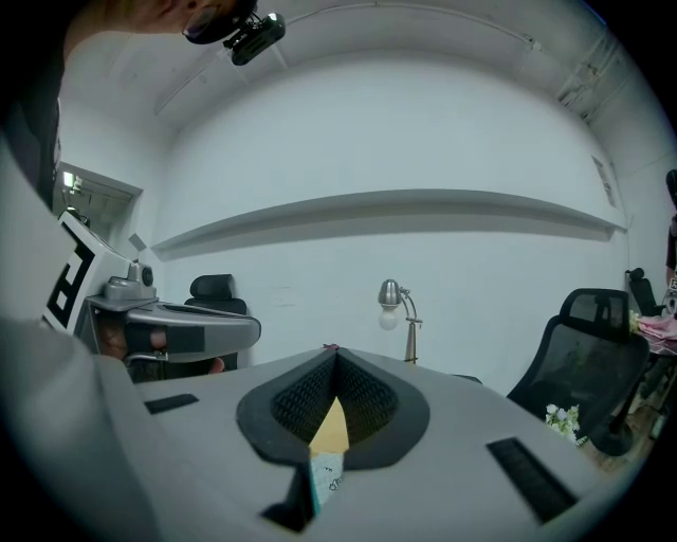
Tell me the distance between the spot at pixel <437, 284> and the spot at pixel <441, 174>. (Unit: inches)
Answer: Straight-line distance, the spot at pixel <437, 284> to the spot at pixel <441, 174>: 21.1 inches.
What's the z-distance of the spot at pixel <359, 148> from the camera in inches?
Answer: In this image, the depth of the spot at pixel <359, 148> is roughly 26.9 inches.
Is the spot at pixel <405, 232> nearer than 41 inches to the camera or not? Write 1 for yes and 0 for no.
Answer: 1
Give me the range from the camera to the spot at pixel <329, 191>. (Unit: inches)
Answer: The distance between the lens and the spot at pixel <329, 191> is 27.5 inches.
